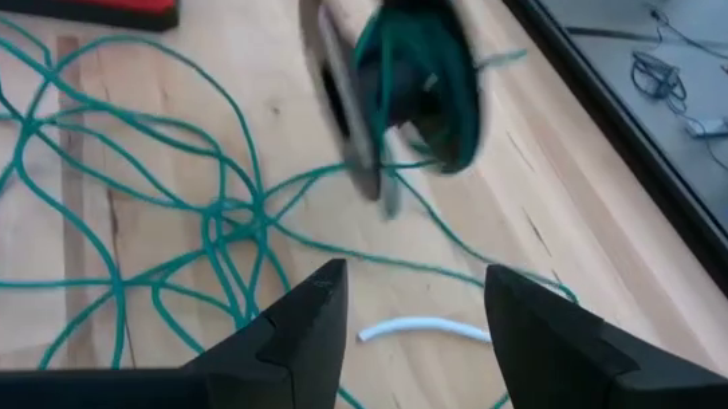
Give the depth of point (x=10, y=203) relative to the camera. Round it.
It's roughly 0.18 m from the lens.
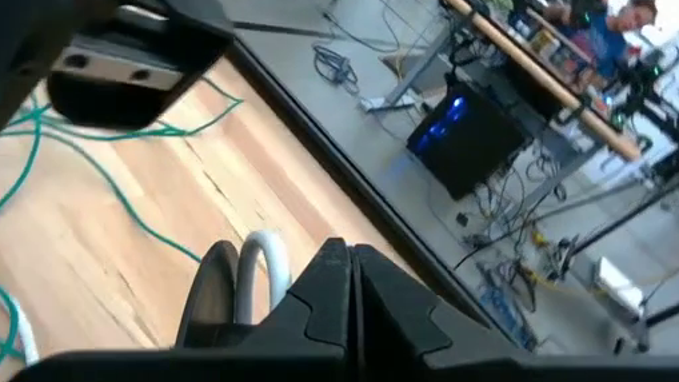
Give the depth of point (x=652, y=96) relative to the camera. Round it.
It's roughly 2.14 m from the lens.
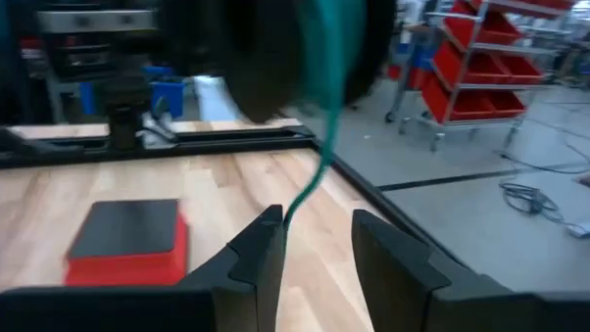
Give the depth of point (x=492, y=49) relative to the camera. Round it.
It's roughly 2.69 m from the lens.
